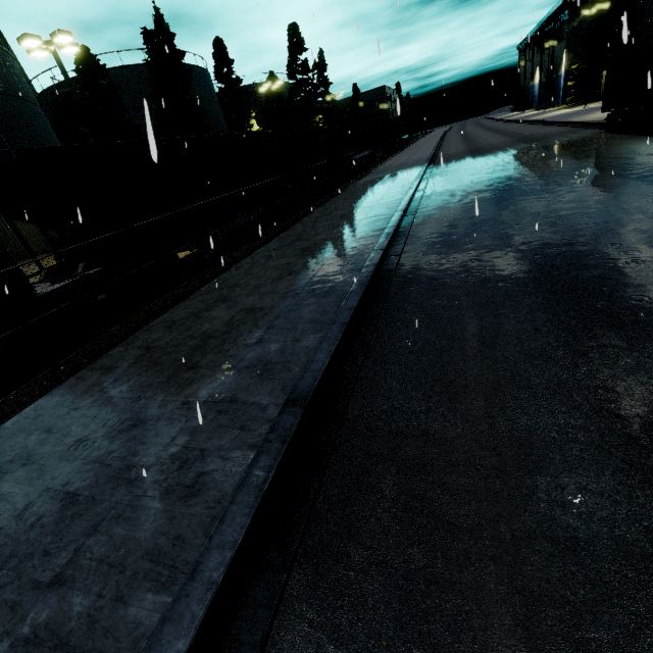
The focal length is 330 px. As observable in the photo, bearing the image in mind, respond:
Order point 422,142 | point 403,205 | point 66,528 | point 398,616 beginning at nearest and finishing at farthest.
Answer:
point 398,616 → point 66,528 → point 403,205 → point 422,142

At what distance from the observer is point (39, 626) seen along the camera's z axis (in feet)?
8.32

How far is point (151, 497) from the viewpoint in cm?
338

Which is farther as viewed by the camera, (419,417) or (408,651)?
(419,417)

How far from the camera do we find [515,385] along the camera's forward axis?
3896 millimetres

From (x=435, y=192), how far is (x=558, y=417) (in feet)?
48.9

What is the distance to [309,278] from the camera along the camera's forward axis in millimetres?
8297

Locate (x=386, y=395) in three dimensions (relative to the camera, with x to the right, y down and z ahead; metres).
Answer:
(0.78, 0.90, 4.27)

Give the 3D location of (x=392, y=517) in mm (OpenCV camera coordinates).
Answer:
(582, 1693, 2889)

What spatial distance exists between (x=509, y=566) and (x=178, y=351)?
591cm

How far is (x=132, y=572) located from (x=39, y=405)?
459cm

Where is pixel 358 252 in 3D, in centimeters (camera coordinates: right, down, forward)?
(91, -209, 923)

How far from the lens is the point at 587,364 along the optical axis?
3.91m

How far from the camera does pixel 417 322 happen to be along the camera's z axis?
18.6 ft

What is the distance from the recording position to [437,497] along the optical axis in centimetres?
295

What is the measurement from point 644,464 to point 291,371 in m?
3.83

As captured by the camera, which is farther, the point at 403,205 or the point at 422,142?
the point at 422,142

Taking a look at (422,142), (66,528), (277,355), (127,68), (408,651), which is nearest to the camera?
(408,651)

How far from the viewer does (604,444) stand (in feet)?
9.89

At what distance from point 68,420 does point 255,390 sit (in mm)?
3080

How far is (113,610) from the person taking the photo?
2.51 meters

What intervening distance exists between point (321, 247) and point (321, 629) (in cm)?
963

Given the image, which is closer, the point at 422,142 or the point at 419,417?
the point at 419,417
